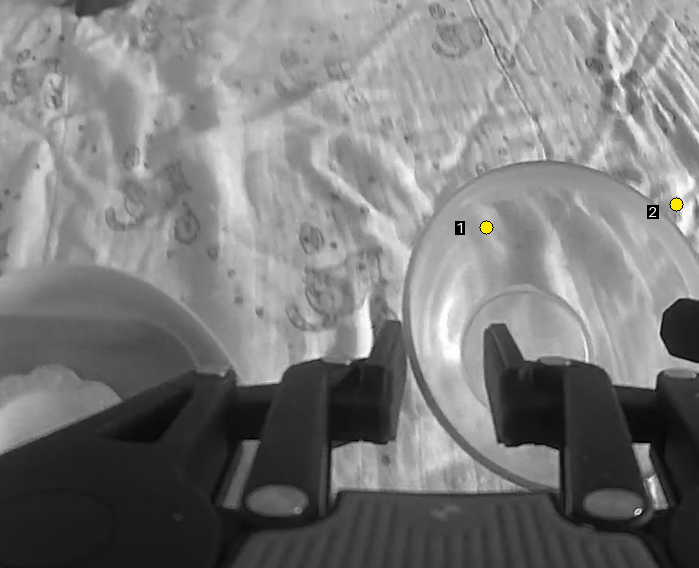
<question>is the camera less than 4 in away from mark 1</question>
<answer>No</answer>
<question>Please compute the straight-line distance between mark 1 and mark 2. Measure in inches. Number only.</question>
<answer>6.7</answer>
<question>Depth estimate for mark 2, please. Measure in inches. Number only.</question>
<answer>10.6</answer>
